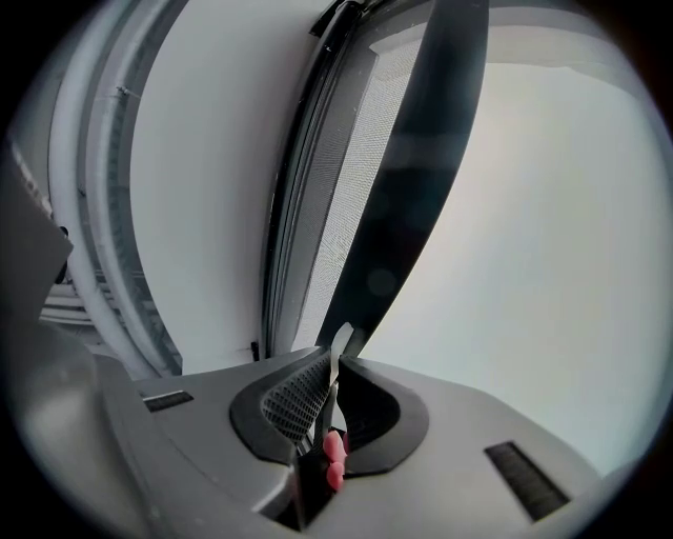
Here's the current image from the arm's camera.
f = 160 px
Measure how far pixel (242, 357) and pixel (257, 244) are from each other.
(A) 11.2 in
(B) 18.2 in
(B)
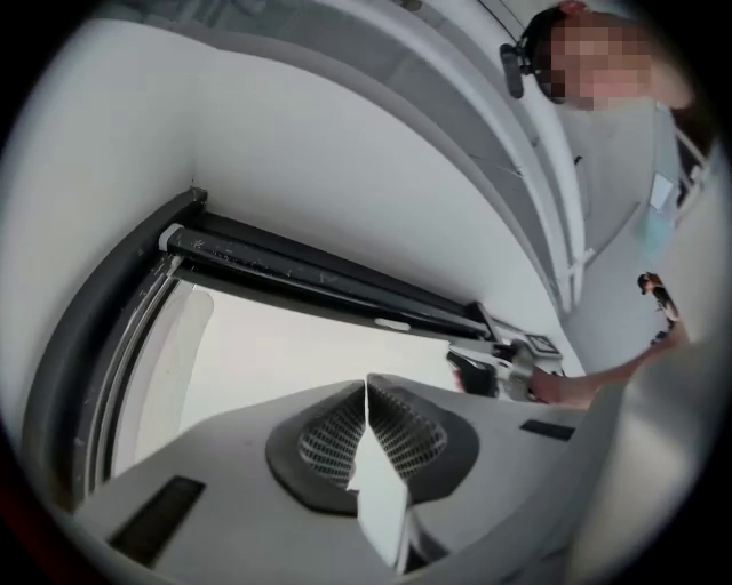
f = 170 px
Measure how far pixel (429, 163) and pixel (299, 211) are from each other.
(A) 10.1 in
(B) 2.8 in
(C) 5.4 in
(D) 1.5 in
(A)
